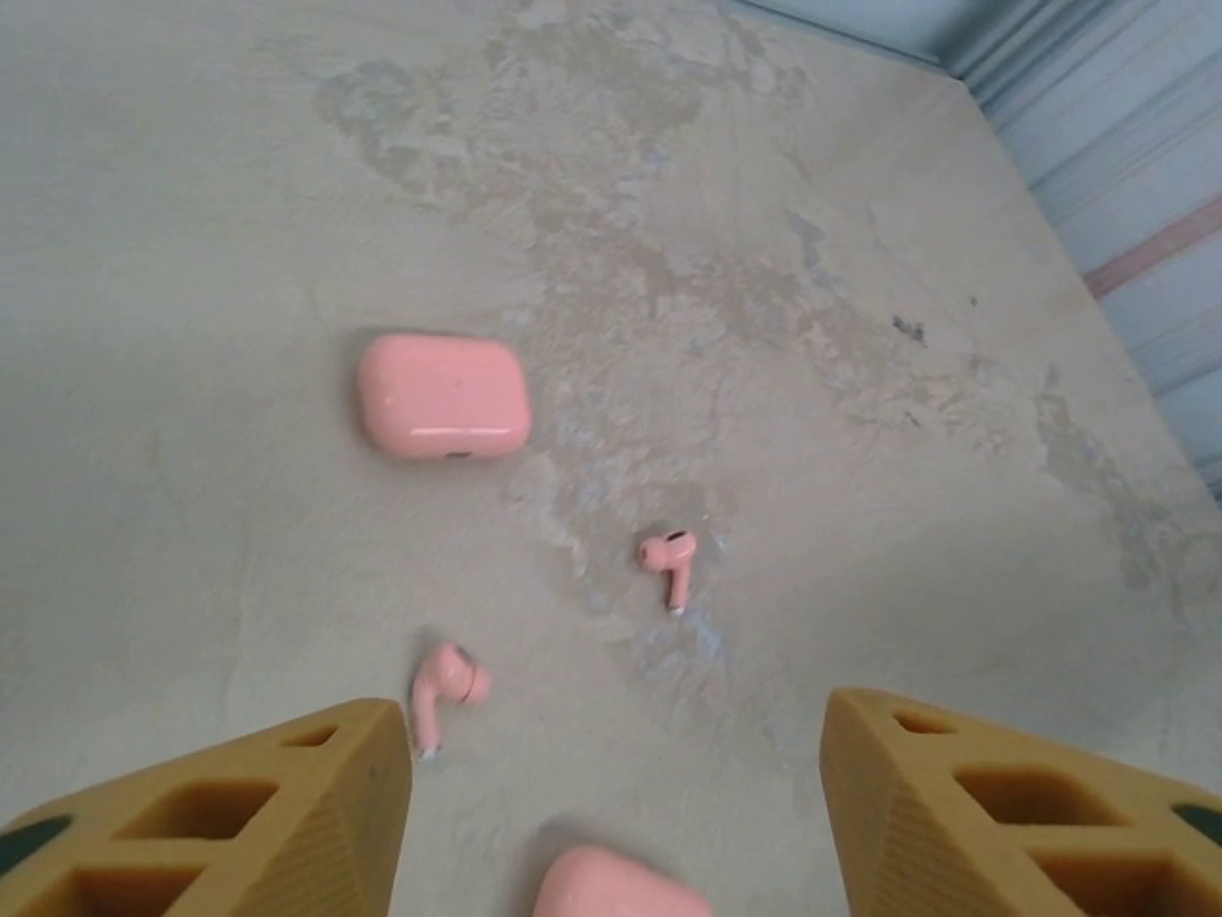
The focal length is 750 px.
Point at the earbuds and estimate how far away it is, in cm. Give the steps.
Pixel: (669, 560)
Endpoints: (667, 533), (667, 608)
Span in the image = 608 - 533 = 75 px
Actual span ≈ 2.9 cm
Depth = focal length * actual span / span in the image = 750 * 2.9 / 75 = 29.0 cm
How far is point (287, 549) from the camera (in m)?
0.226
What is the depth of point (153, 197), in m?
0.251
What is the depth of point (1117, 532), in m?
0.504
